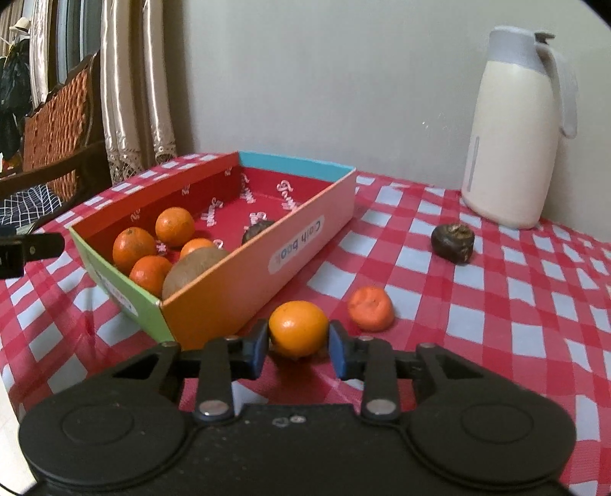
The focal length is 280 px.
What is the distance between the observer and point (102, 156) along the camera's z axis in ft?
2.13

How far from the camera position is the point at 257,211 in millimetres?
325

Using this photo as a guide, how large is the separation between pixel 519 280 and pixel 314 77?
46.7 centimetres

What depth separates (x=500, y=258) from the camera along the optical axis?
0.24 metres

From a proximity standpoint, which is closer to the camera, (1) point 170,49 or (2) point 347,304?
(2) point 347,304

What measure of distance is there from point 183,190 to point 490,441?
12.90 inches

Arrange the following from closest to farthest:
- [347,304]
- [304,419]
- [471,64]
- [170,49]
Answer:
[304,419]
[347,304]
[471,64]
[170,49]

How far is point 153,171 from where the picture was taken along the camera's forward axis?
50.7 centimetres

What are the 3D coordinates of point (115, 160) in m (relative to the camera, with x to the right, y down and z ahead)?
(-0.479, -0.258, 0.599)

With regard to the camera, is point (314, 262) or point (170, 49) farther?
point (170, 49)

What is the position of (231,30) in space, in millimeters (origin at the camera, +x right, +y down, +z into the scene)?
(-147, -498, 460)

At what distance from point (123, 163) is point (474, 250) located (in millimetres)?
753

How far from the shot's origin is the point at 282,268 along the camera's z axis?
0.675 feet

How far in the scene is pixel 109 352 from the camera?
157 millimetres

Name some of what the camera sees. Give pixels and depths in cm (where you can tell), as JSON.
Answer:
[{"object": "brown kiwi", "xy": [195, 269]}, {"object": "dark fruit", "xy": [453, 242], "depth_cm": 23.2}, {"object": "mandarin", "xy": [299, 328], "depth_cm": 12.8}, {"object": "white jug", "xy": [516, 130], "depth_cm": 23.3}]

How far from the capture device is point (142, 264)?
18.0 cm

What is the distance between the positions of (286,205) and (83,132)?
771mm

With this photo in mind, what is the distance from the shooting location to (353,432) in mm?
50
